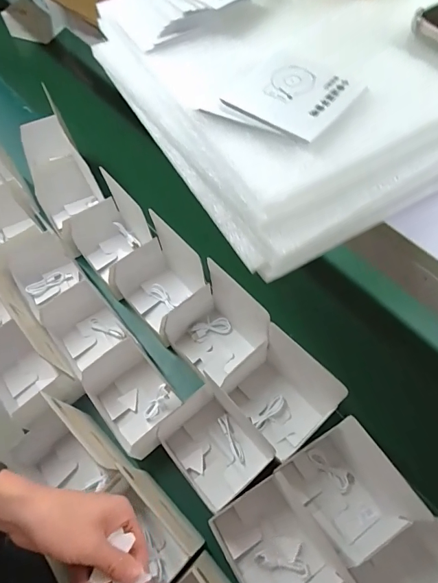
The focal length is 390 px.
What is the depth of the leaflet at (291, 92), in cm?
29.5
